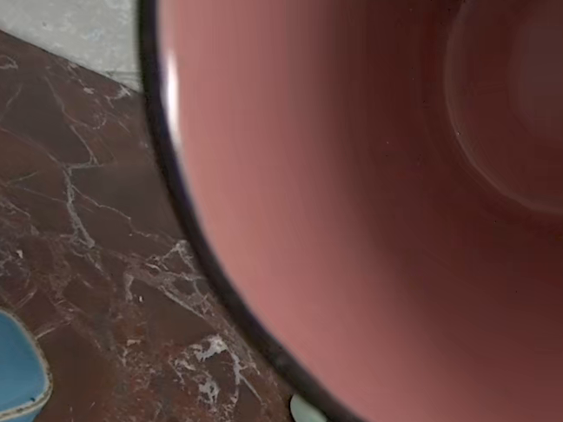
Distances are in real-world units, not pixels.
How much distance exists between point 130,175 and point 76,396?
0.269m

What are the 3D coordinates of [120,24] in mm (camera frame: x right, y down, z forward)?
(-165, -196, 770)

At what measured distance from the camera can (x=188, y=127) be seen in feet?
0.234

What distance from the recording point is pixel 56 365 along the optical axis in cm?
46.3

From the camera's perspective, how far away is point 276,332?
0.232 feet

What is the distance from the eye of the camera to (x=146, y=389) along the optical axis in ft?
1.666

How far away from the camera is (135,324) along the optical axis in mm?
548

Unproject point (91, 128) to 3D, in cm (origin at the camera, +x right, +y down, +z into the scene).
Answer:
(-17.2, -7.5, 67.8)

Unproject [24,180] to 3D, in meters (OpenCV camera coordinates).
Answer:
(-0.188, -0.021, 0.557)

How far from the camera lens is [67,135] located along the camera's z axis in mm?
639

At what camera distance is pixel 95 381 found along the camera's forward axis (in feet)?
1.569

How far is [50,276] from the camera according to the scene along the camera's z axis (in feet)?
1.682

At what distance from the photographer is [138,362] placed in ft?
1.707
